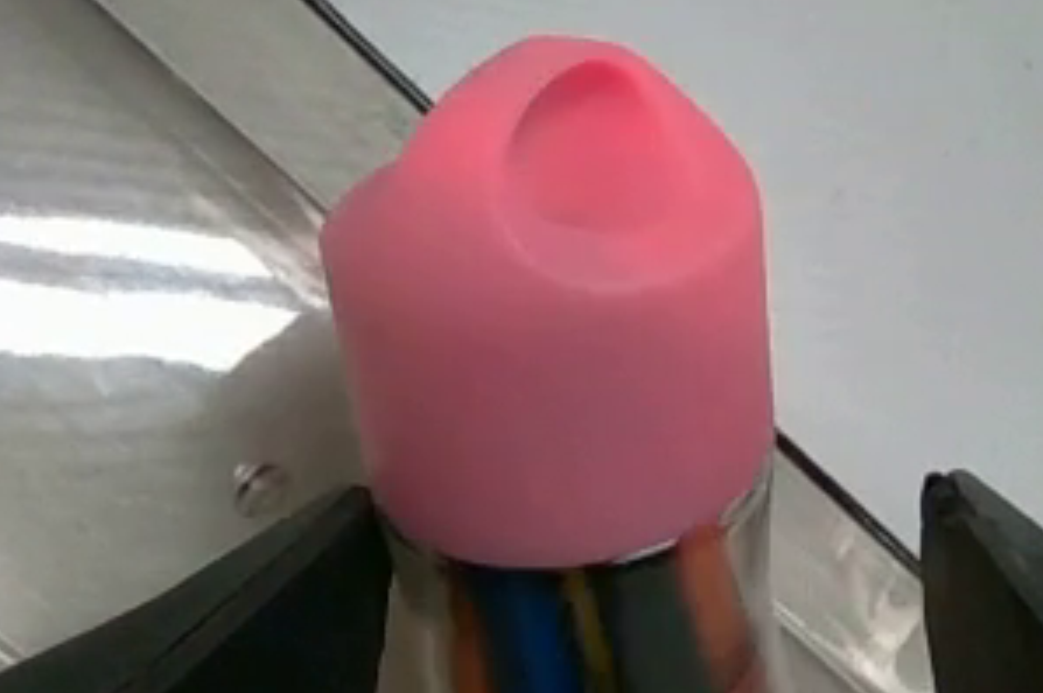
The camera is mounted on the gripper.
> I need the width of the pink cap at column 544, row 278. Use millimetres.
roughly 43 mm
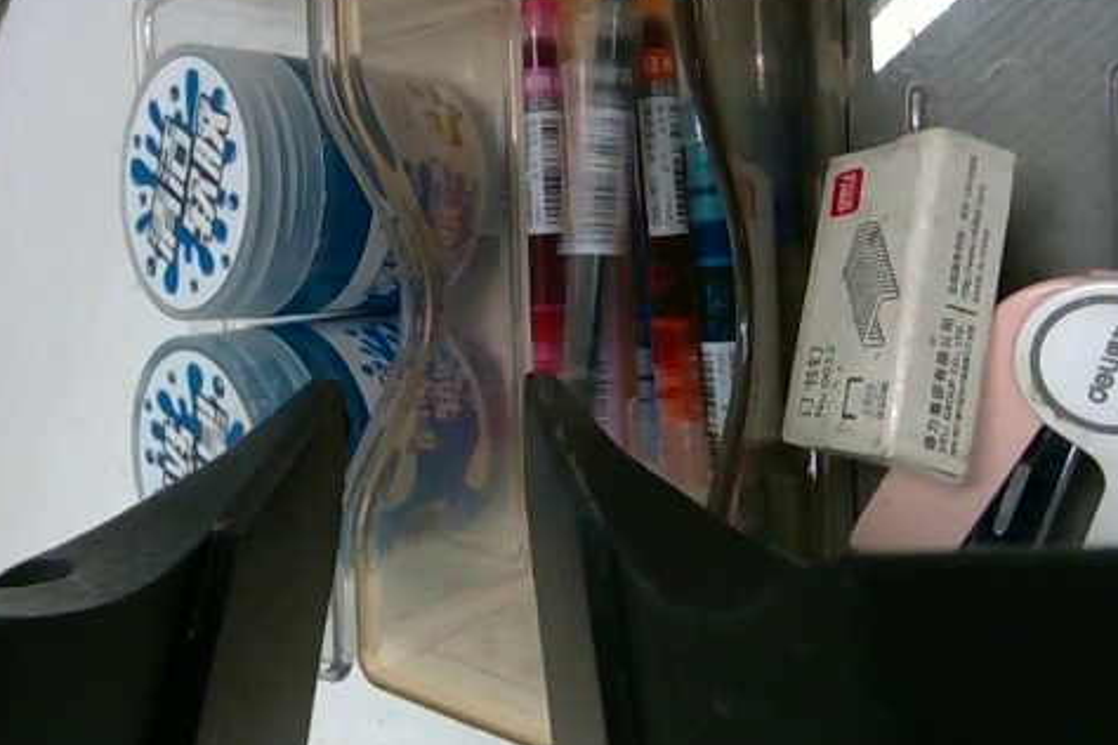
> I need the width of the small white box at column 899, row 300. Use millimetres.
roughly 30 mm
